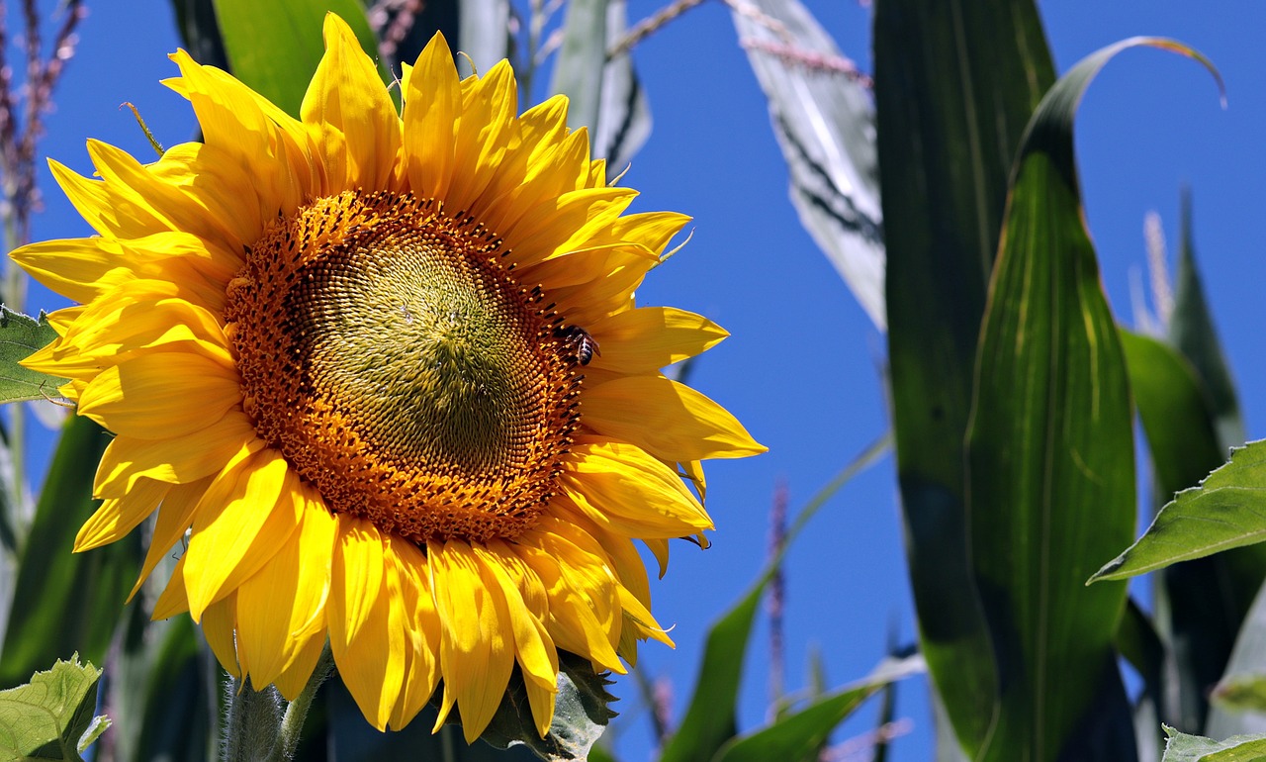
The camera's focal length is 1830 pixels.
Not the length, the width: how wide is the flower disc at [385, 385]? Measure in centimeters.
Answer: around 21.5 centimeters
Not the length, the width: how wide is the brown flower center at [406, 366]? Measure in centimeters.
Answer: around 11.3 centimeters
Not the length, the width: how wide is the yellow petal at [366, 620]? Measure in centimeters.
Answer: around 1.9 centimeters
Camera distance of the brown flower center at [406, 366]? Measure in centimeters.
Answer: around 52.7 centimeters
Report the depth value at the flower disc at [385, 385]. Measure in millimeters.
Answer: around 523 millimeters
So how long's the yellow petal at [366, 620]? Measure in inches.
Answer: around 2.2 inches
